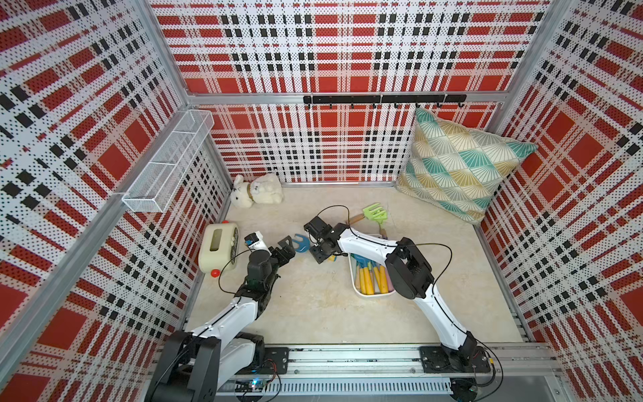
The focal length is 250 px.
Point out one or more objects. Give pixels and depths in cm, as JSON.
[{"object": "white plush dog toy", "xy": [267, 188], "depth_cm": 106.7}, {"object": "cream toy radio", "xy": [218, 251], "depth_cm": 89.2}]
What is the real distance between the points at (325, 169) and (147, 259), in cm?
79.9
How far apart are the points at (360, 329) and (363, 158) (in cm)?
75.2
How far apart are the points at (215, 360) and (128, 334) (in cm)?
43.5
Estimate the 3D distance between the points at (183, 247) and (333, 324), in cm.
61.4
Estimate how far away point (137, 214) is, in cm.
70.5
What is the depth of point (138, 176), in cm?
66.6
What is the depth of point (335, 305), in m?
0.858
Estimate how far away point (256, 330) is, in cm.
80.9
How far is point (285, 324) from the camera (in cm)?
82.4
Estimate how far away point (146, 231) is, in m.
0.735
